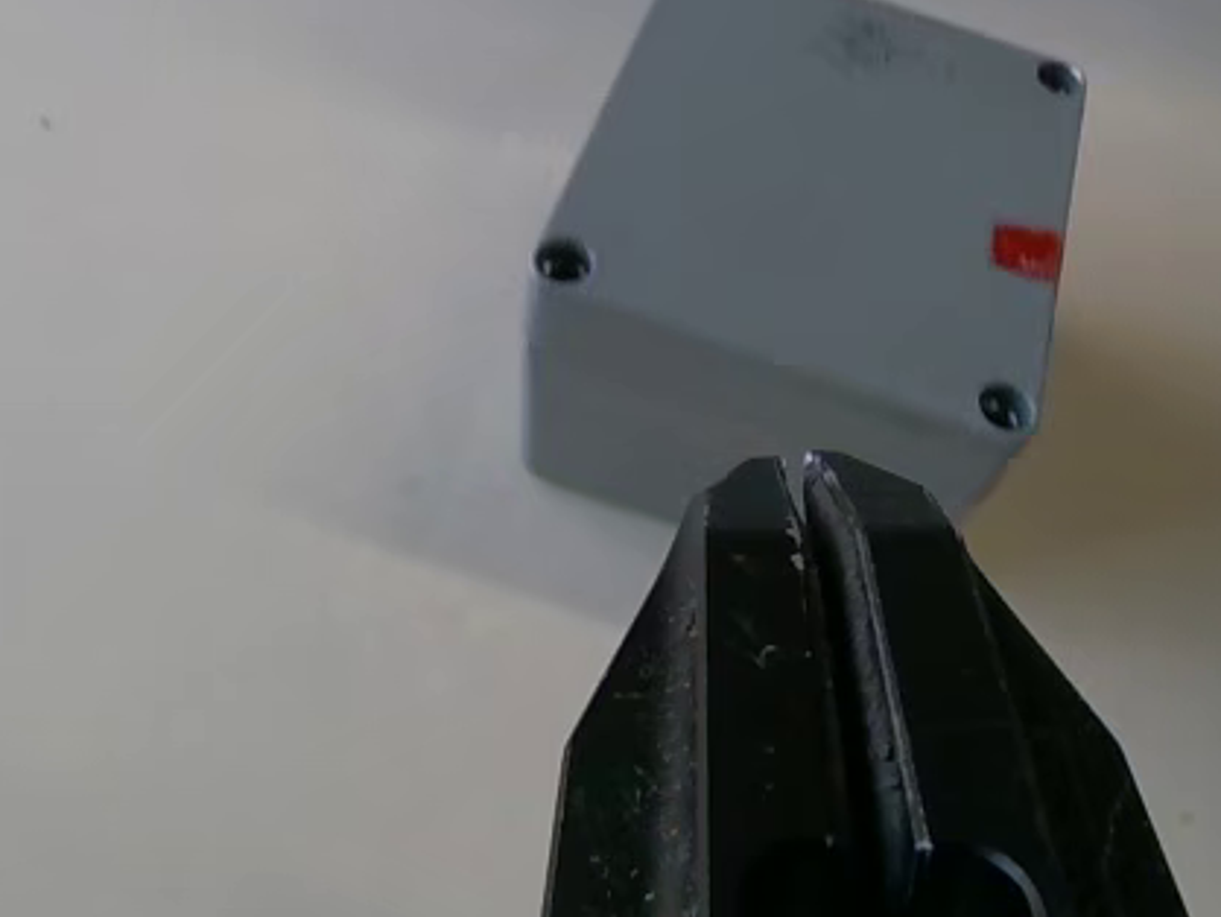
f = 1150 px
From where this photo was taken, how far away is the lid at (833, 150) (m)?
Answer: 0.169 metres
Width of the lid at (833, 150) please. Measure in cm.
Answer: 6.9 centimetres
